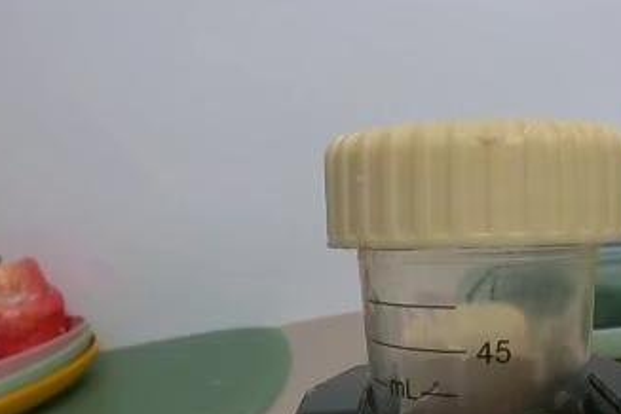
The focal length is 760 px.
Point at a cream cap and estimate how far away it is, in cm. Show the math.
Location: (502, 183)
Endpoints: (476, 122), (479, 246)
Size in pixels = √((479 - 476)² + (246 - 122)²) = 124 px
True size ≈ 1.1 cm
Distance from the camera = focal length × true size / size in pixels = 760 × 1.1 / 124 = 6.7 cm
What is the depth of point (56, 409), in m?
0.494
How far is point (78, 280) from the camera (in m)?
0.575
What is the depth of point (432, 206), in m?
0.071
